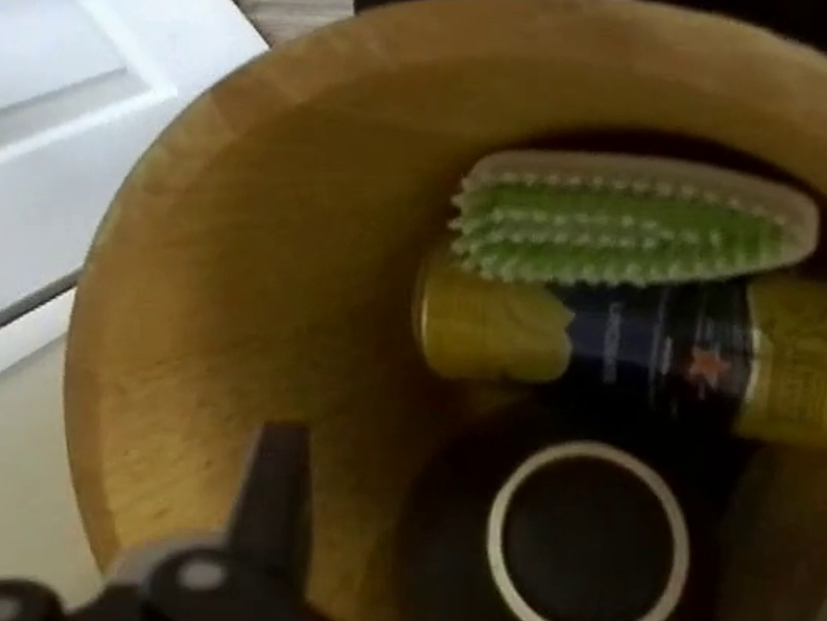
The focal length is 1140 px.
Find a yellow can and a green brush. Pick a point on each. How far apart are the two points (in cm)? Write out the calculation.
Yellow can: pixel (751, 350), depth ≈ 33.7 cm
Green brush: pixel (571, 215), depth ≈ 32.8 cm
Offset in the image plane ≈ 6.7 cm
Depth offset = 33.7 − 32.8 = 0.9 cm
Straight-line distance = √(offset in the image plane² + depth offset²) = √(6.7² + 0.9²) = 6.8 cm
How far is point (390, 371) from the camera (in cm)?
41.4
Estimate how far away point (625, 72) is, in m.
0.236
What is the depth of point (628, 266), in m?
0.335
